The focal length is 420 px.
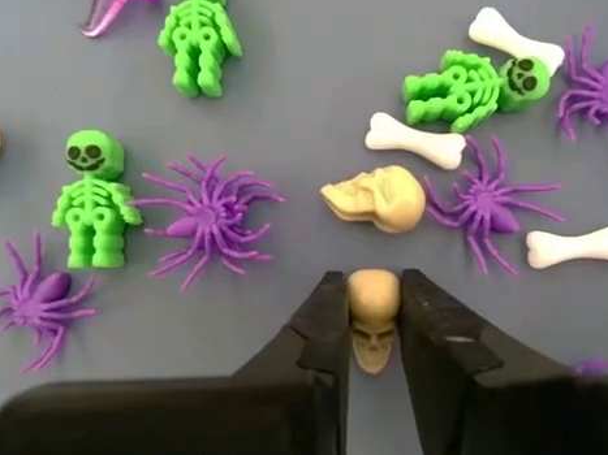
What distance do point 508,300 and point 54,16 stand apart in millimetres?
145

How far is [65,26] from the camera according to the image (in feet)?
0.39

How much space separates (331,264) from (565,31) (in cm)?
8.8

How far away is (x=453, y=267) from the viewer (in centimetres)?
10.8

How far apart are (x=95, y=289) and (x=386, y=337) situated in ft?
0.25

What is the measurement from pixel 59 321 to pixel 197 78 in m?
0.07

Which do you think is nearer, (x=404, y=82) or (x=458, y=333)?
(x=458, y=333)

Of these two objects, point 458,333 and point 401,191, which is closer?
point 458,333

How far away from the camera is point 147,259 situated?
115 mm

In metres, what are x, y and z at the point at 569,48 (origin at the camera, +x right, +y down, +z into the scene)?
(0.070, -0.047, 0.107)

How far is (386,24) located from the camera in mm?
112

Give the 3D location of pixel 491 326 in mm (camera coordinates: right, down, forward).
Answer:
(33, 17, 72)

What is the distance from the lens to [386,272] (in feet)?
0.34

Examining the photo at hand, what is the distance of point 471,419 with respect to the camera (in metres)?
0.06

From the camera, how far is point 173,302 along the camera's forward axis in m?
0.11

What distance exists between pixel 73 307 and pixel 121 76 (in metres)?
0.06

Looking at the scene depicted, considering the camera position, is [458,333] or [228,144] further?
[228,144]

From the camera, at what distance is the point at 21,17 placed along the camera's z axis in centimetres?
12.1

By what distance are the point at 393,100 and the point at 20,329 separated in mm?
117

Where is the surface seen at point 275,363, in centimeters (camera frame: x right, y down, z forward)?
(-0.4, 2.0, 6.2)

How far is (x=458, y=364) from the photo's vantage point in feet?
0.21
